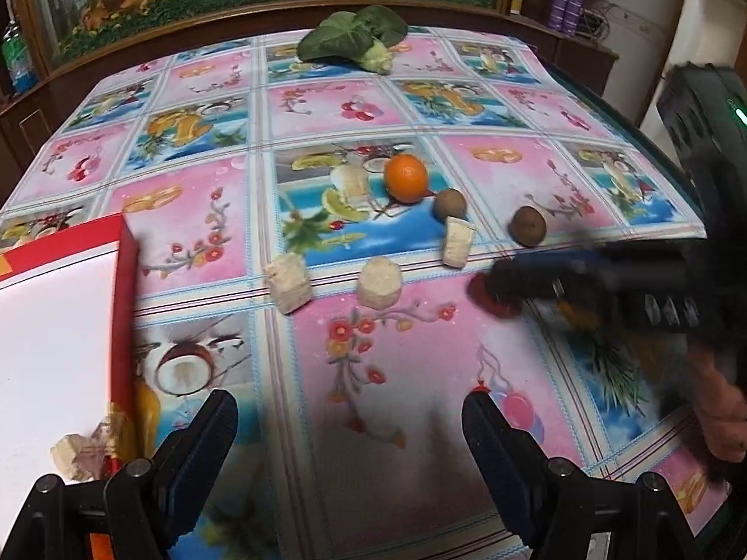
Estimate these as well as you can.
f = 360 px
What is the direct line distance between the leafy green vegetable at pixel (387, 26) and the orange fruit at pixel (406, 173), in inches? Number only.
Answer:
12.4
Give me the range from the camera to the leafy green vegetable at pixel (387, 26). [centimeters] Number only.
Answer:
36.3
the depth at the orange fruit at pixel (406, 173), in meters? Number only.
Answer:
0.211
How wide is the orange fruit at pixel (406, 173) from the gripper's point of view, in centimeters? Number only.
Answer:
2.8
